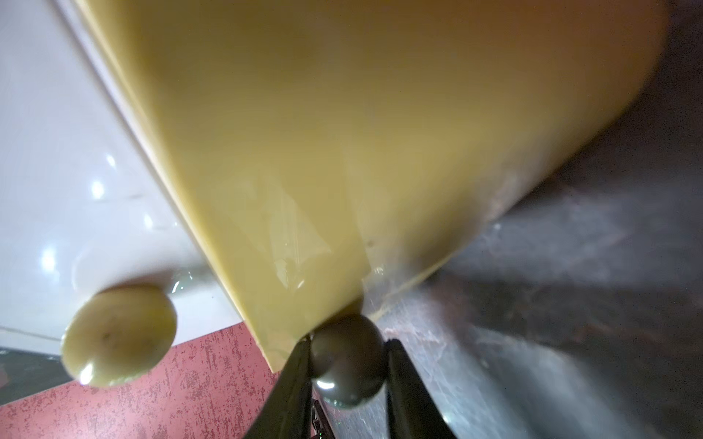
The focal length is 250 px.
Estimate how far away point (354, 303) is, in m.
0.082
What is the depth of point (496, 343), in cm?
7.5
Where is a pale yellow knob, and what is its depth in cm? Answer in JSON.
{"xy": [121, 333], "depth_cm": 7.4}
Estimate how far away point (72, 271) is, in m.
0.066
